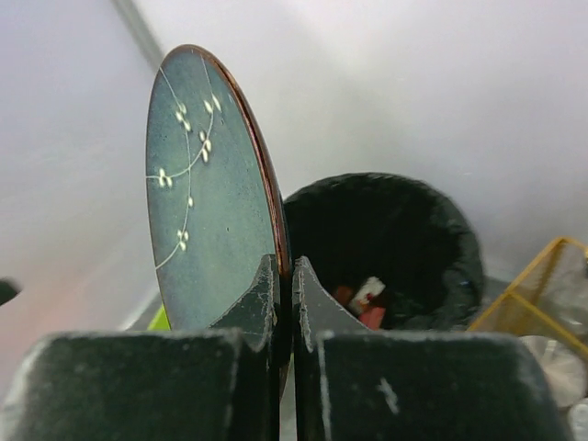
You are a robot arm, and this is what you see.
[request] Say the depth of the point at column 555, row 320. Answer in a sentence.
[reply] The point at column 555, row 320 lies at roughly 366 mm from the camera.
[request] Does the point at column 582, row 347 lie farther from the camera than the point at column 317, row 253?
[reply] no
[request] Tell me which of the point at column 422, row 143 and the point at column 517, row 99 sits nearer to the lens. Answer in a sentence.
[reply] Checking the point at column 422, row 143 against the point at column 517, row 99, the one with less depth is the point at column 517, row 99.
